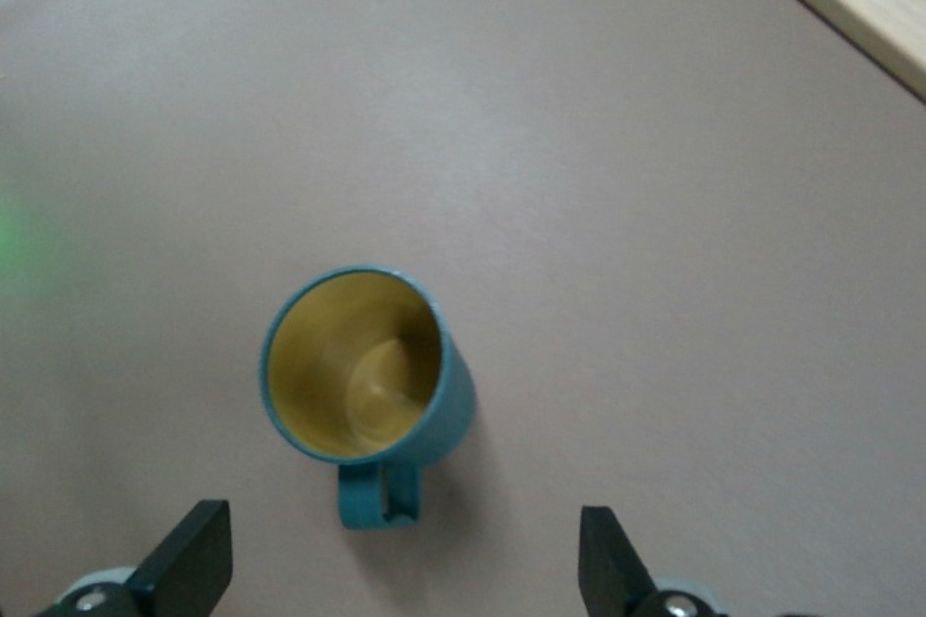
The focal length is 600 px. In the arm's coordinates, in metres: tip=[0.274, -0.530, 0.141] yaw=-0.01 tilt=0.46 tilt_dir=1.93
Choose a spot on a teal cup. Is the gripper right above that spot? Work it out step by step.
Teal cup: pixel (366, 383)
Spot straight below the gripper: (478, 530)
Offset right in the picture ~ -0.060 m
Offset up in the picture ~ 0.079 m
Picture right, in the arm's axes = (cos(yaw), sin(yaw)) = (cos(-0.01), sin(-0.01)) = (1.000, -0.010)
Picture up, in the arm's axes = (-sin(yaw), cos(yaw)) = (0.010, 1.000)
Move = offset right * picture right + offset up * picture up = -0.060 * (1.000, -0.010) + 0.079 * (0.010, 1.000) = (-0.059, 0.080) m
New position = tip + move = (0.274, -0.530) + (-0.059, 0.080) = (0.215, -0.450) m
Distance to move = sqrt((-0.059)**2 + 0.080**2) = 0.099 m
Lined up (within 0.02 m)? 0.099 >= 0.02, so no
